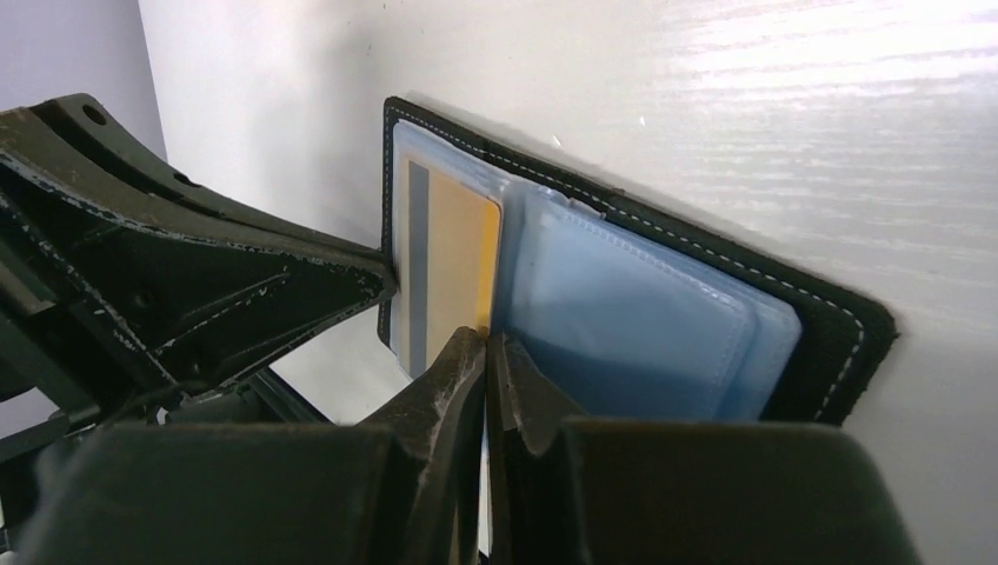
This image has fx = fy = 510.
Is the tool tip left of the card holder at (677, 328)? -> Yep.
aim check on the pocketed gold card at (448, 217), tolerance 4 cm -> Yep.
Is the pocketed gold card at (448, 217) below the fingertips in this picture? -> Nope.
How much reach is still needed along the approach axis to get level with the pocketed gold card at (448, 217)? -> Around 0.031 m to go.
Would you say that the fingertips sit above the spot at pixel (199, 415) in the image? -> Yep.
